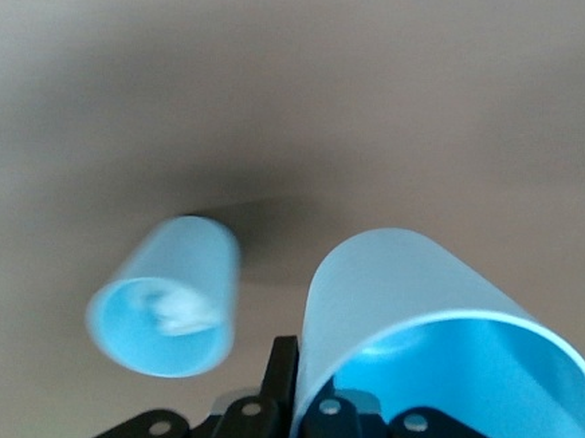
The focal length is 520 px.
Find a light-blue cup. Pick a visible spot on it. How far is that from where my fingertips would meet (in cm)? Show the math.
Where the fingertips would meet: at (304, 362), depth ~ 16.4 cm
Light-blue cup: at (513, 365), depth ~ 17.5 cm
Ahead = object depth - fingertip depth = 17.5 - 16.4 = 1.1 cm
Right of the fingertips ~ 7.0 cm
Down from the fingertips ~ 0.5 cm
Total distance = sqrt(ahead**2 + right**2 + down**2) = sqrt(1.1**2 + 7.0**2 + 0.5**2) = 7.1 cm
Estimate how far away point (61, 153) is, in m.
0.327
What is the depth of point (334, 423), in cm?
11.0
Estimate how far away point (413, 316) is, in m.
0.125
